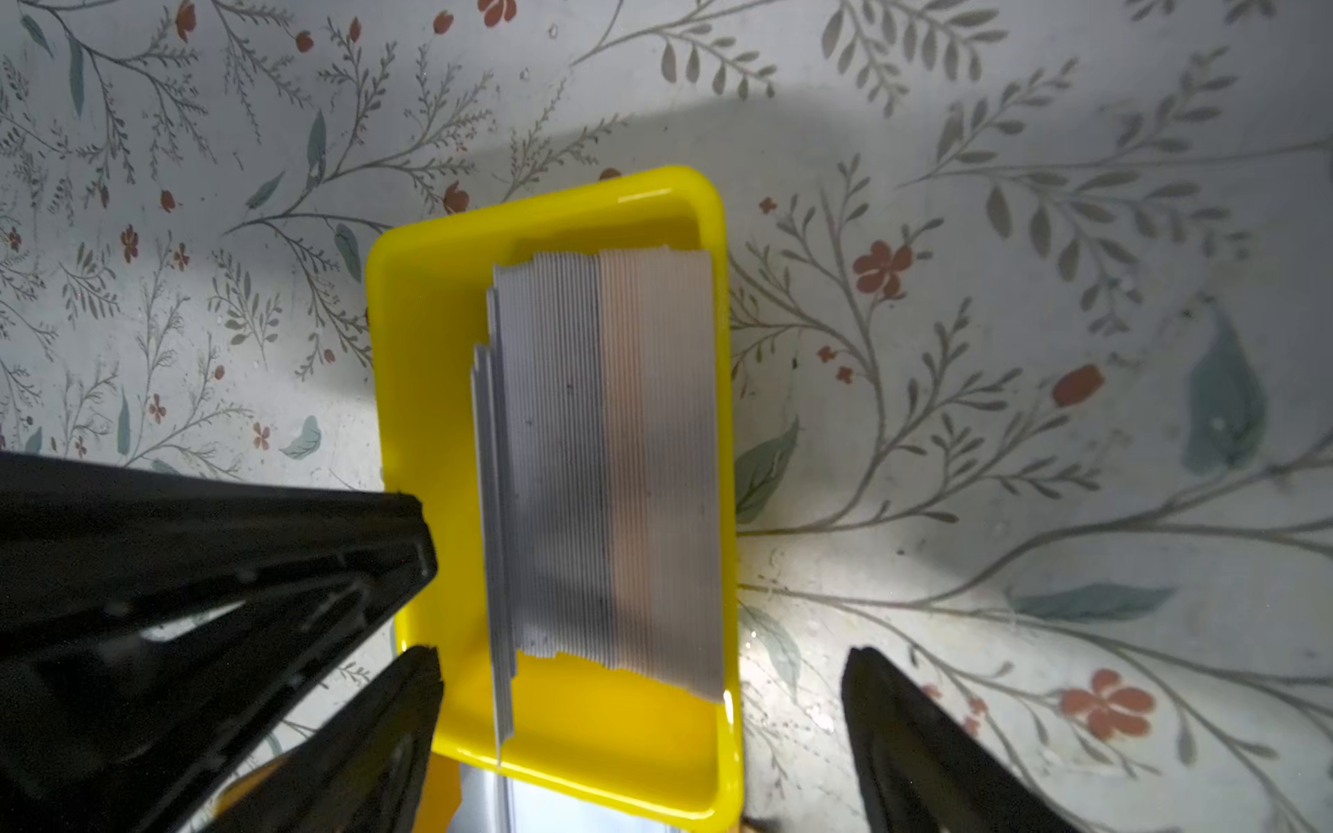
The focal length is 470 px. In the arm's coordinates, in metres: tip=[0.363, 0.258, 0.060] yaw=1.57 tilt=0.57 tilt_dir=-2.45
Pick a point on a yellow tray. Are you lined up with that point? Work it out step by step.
Yellow tray: at (636, 747)
Going straight down, the gripper lands at: (645, 663)
Gap right in the image ≈ -0.009 m
Gap up in the image ≈ -0.032 m
Image right, in the arm's axes = (cos(yaw), sin(yaw)) = (cos(1.57), sin(1.57)) = (0.001, 1.000)
Image up, in the arm's axes = (-sin(yaw), cos(yaw)) = (-1.000, 0.001)
Move = gap right × image right + gap up × image up = -0.009 × (0.001, 1.000) + (-0.032) × (-1.000, 0.001) = (0.032, -0.009) m
Target = tip + move = (0.363, 0.258) + (0.032, -0.009) = (0.395, 0.249) m
Length of the move = √(0.032² + (-0.009)²) = 0.033 m
Lined up (within 0.02 m)? 0.033 ≥ 0.02, so no
